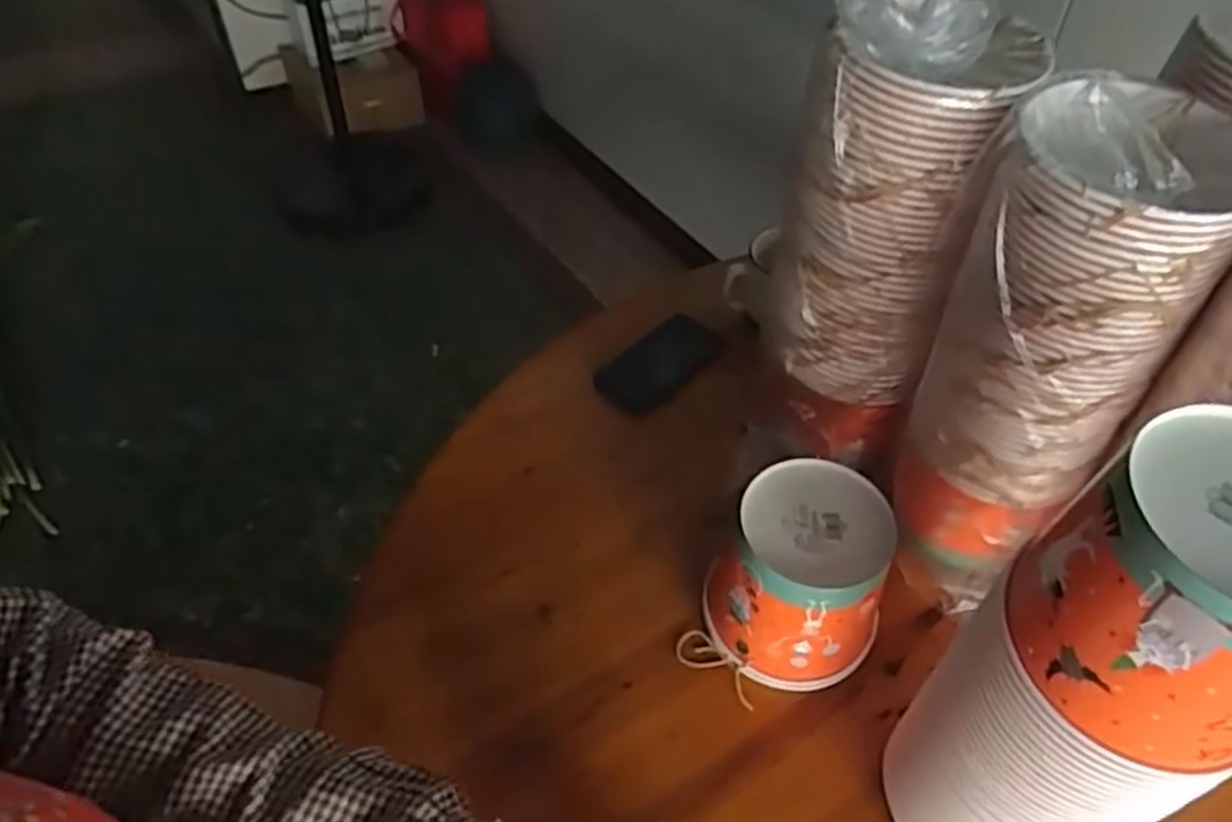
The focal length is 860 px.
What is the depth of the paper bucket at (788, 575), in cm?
75.5
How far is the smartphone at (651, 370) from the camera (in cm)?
101.4
